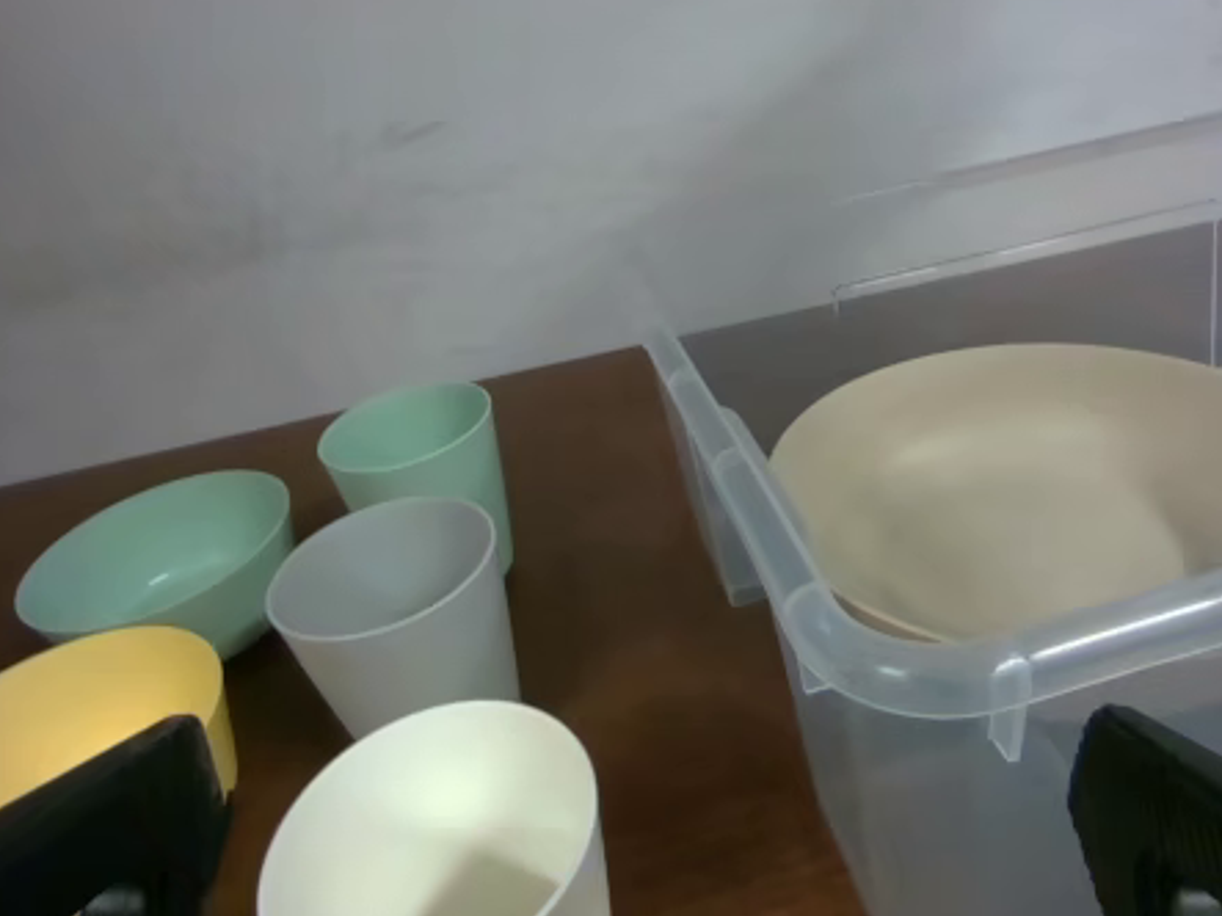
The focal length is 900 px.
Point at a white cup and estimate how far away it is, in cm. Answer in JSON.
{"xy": [387, 594], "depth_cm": 33.2}
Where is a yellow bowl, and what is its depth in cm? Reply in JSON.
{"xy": [97, 688], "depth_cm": 34.0}
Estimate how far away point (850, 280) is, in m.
0.402
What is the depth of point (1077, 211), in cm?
40.7
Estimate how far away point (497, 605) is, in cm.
30.9
